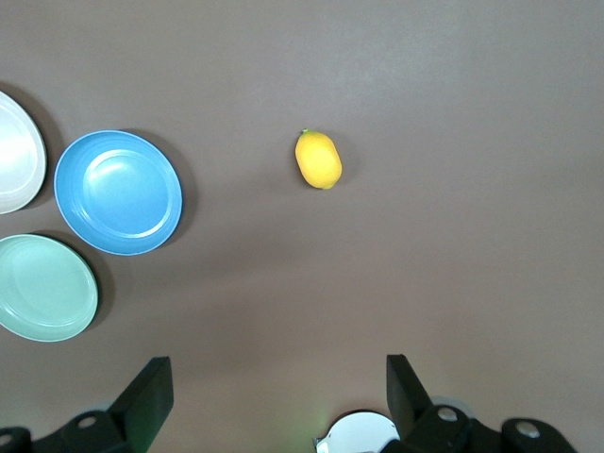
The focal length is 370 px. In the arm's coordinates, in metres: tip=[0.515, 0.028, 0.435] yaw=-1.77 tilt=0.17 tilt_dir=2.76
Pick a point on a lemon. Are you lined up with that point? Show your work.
Lemon: at (317, 158)
Spot straight below the gripper: (302, 190)
Error right in the image ≈ 0.022 m
Error up in the image ≈ 0.058 m
Image right, in the arm's axes = (cos(yaw), sin(yaw)) = (cos(-1.77), sin(-1.77)) = (-0.198, -0.980)
Image up, in the arm's axes = (-sin(yaw), cos(yaw)) = (0.980, -0.198)
Move = error right * image right + error up * image up = 0.022 * (-0.198, -0.980) + 0.058 * (0.980, -0.198) = (0.052, -0.033) m
New position = tip + move = (0.515, 0.028) + (0.052, -0.033) = (0.567, -0.005) m
Length of the move = sqrt(0.052^2 + (-0.033)^2) = 0.062 m
Lined up (within 0.02 m)? 0.062 >= 0.02, so no
